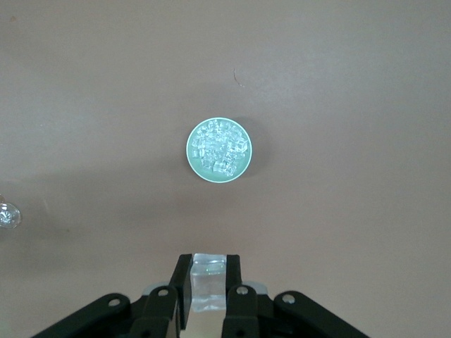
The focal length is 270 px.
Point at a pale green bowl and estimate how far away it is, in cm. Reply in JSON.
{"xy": [210, 176], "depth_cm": 57.9}
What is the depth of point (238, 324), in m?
0.09
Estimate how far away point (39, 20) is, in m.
0.58
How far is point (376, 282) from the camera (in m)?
0.64
